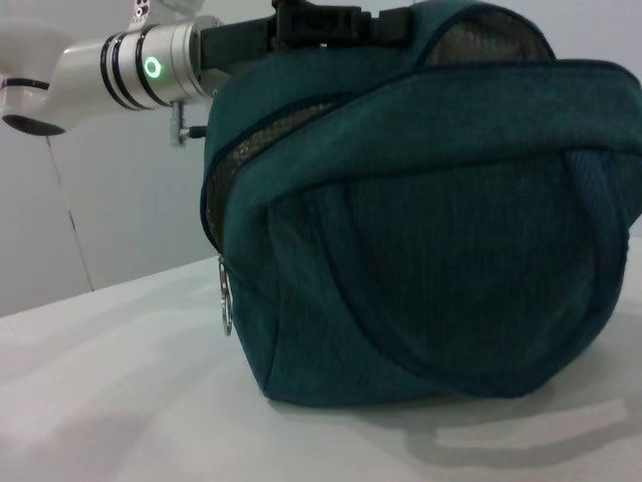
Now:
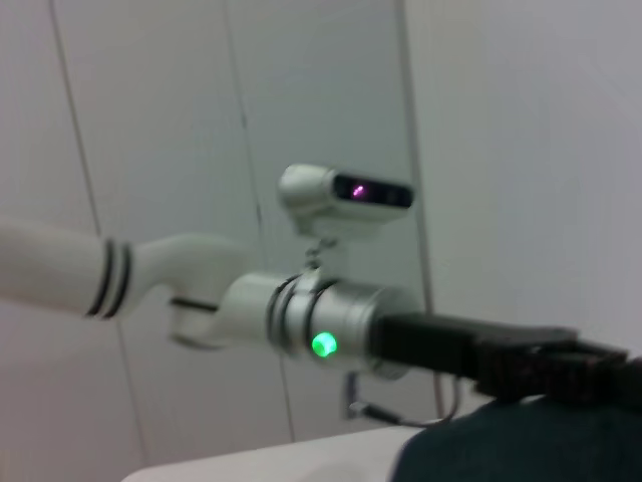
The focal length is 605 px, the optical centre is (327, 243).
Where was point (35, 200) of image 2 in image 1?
out of view
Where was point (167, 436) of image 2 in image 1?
out of view
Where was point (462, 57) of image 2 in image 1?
out of view
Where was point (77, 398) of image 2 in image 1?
out of view
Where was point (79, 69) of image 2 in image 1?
out of view
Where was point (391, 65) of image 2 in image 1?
out of view
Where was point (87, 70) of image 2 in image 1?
out of view
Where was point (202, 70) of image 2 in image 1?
out of view
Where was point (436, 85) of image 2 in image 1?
out of view
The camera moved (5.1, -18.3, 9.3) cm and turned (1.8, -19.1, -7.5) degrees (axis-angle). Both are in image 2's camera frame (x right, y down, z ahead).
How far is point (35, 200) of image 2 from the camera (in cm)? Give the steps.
Same point in image 1: out of view, so can't triangulate
Depth ≈ 120.3 cm
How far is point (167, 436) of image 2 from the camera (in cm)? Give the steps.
Same point in image 1: out of view, so can't triangulate
Depth ≈ 149.2 cm
